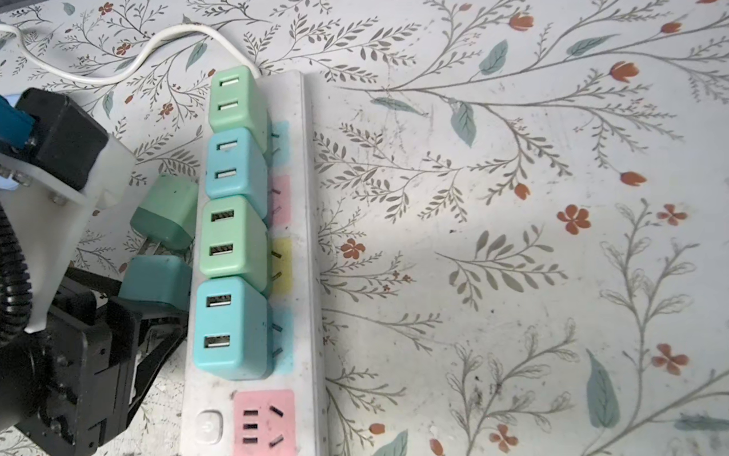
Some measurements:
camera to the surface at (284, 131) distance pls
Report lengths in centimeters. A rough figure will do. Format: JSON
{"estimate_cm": 26}
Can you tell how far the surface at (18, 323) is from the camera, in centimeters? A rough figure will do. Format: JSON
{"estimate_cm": 12}
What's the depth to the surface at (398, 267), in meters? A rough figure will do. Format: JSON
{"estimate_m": 0.25}
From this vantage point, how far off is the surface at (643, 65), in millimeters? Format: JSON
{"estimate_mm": 296}
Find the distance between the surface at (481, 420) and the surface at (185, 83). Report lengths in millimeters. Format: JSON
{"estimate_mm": 337}
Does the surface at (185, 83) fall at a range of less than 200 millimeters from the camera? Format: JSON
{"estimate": false}
